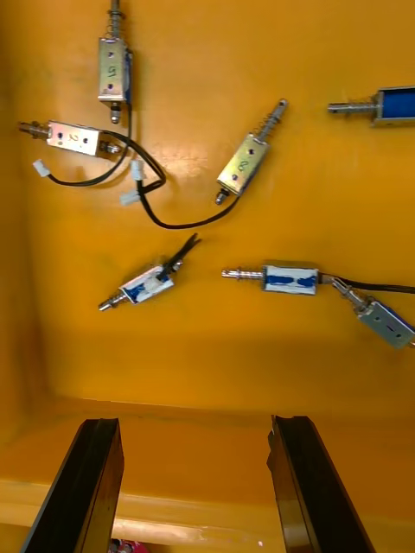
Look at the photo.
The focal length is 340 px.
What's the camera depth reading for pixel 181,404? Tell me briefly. About 8.9 inches from the camera.
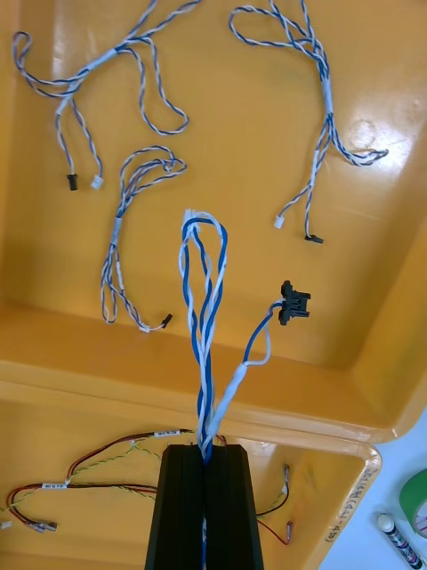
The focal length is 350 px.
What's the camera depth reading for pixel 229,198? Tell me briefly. About 9.8 inches from the camera.
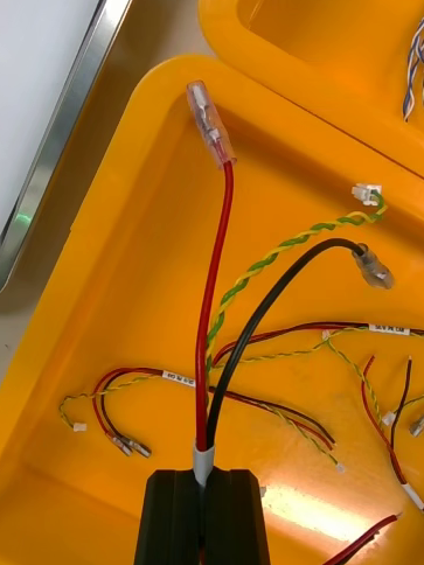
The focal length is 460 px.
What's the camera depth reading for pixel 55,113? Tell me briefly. About 9.7 inches from the camera.
